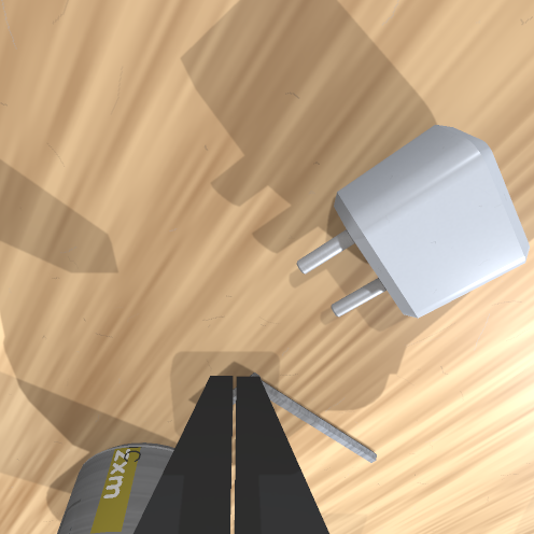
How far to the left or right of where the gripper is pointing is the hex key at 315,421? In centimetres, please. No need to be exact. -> 3 centimetres to the right.
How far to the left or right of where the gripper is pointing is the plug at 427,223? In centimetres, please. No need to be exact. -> 4 centimetres to the right.
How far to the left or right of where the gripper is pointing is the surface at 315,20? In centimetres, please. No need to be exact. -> 2 centimetres to the right.
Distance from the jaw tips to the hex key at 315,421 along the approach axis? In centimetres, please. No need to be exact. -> About 2 centimetres.
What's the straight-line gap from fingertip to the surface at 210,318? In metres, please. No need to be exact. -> About 0.03 metres.
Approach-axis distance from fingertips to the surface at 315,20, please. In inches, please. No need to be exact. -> About 1 inch.
